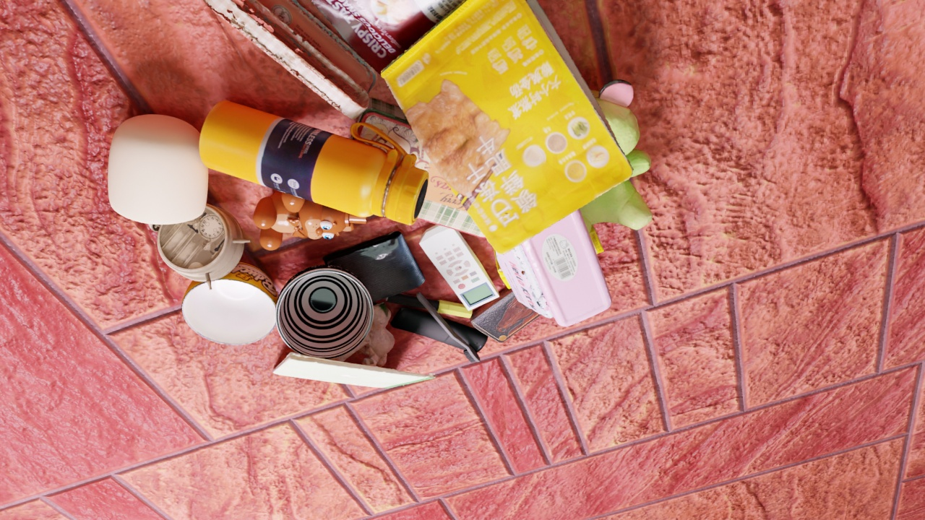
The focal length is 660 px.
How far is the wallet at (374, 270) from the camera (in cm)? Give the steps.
Edge pixels: (326, 265), (404, 239)
Real size ≈ 11.1 cm
Size in the image = √((404 - 326)² + (265 - 239)²) = 82 px
Distance = focal length · real size / size in the image = 660 · 11.1 / 82 = 89.3 cm
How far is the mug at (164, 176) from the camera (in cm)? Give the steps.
Edge pixels: (157, 114), (157, 225)
Real size ≈ 11.9 cm
Size in the image = 225 - 114 = 111 px
Distance = focal length · real size / size in the image = 660 · 11.9 / 111 = 70.8 cm
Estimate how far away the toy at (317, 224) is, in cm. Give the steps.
Edge pixels: (259, 241), (366, 219)
Real size ≈ 13.1 cm
Size in the image = √((366 - 259)² + (241 - 219)²) = 109 px
Distance = focal length · real size / size in the image = 660 · 13.1 / 109 = 79.3 cm
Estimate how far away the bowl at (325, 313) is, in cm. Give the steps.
Edge pixels: (276, 312), (373, 312)
Real size ≈ 12.5 cm
Size in the image = 373 - 276 = 97 px
Distance = focal length · real size / size in the image = 660 · 12.5 / 97 = 85.1 cm
